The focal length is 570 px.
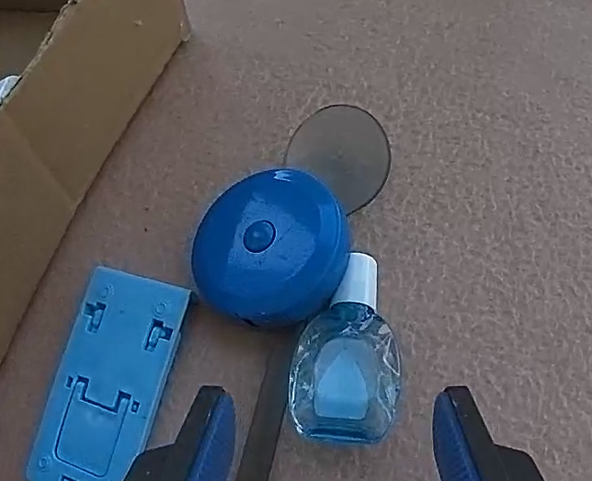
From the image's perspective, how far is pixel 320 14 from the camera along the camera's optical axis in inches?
9.33

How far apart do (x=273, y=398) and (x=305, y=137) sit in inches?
3.74

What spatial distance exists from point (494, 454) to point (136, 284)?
0.126 m

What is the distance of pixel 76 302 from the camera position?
0.184m

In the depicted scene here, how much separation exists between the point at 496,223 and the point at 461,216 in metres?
0.012

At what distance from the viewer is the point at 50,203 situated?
179mm

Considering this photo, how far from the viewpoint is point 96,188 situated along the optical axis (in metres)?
0.205

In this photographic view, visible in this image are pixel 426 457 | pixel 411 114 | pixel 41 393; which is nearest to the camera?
pixel 426 457

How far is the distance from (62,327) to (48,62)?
87 mm

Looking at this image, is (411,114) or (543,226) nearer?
(543,226)

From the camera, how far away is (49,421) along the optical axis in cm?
16.1

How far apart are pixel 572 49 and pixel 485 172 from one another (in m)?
0.083

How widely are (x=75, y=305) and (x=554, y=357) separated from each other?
0.516 feet

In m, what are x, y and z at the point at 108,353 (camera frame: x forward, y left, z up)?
(0.168, 0.059, -0.035)

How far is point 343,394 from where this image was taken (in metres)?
0.147

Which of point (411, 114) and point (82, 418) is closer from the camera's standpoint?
point (82, 418)

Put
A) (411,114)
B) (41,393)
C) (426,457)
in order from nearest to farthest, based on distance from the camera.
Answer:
(426,457), (41,393), (411,114)

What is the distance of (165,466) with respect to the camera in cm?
8.6

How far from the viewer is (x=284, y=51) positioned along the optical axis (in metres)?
0.228

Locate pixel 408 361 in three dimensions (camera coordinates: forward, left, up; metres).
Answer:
(0.163, -0.033, -0.036)

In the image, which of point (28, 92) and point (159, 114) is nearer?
point (28, 92)

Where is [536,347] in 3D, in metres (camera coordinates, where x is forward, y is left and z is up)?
(0.160, -0.073, -0.033)

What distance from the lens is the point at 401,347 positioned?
0.166m
